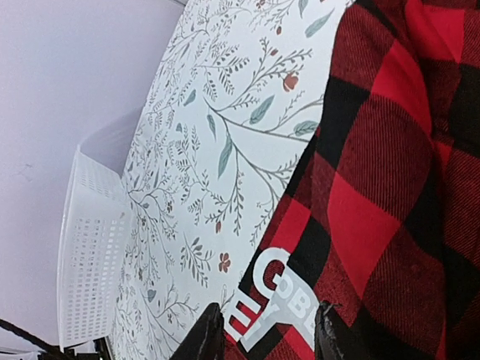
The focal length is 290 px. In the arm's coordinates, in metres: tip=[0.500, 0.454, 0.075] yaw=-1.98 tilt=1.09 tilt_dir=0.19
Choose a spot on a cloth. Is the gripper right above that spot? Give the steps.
Cloth: pixel (400, 225)
Going straight down, the gripper lands at: (347, 299)
Offset right in the image ≈ 0.040 m
Offset up in the image ≈ 0.028 m
Image right, in the arm's axes = (cos(yaw), sin(yaw)) = (cos(-1.98), sin(-1.98)) = (-0.398, -0.917)
Image up, in the arm's axes = (-sin(yaw), cos(yaw)) = (0.917, -0.398)
Move = offset right × image right + offset up × image up = 0.040 × (-0.398, -0.917) + 0.028 × (0.917, -0.398) = (0.010, -0.048) m
New position = tip + move = (0.500, 0.454) + (0.010, -0.048) = (0.510, 0.406) m
Distance to move = √(0.010² + (-0.048)²) = 0.049 m
Lined up (within 0.02 m)? 0.049 ≥ 0.02, so no
